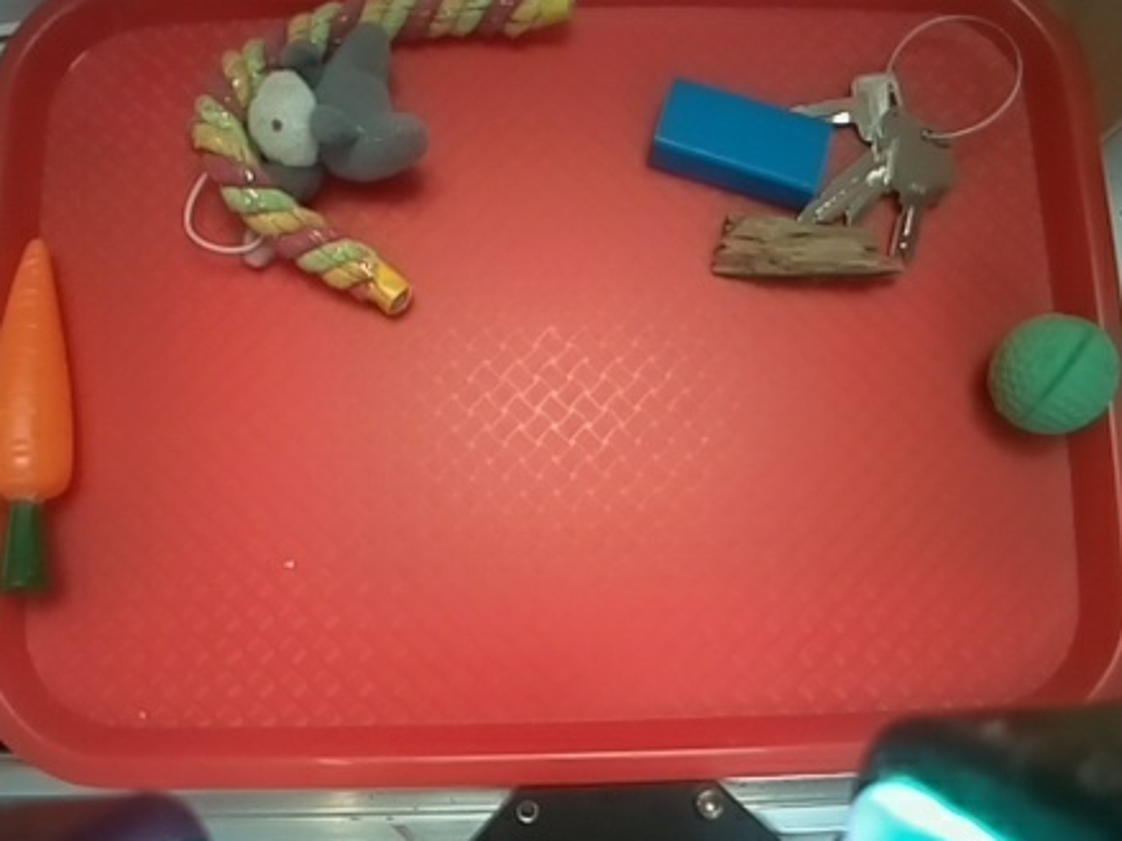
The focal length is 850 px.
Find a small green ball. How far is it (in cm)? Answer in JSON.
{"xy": [1051, 374], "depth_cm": 28.7}
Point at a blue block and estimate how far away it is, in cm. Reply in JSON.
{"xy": [739, 141], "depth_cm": 30.2}
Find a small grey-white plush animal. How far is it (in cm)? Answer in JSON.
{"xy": [346, 103], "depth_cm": 28.9}
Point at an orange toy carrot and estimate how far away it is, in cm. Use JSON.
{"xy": [26, 407], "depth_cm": 27.5}
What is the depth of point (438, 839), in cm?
29.6
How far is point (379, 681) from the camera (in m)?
0.29
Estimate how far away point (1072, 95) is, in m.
0.30
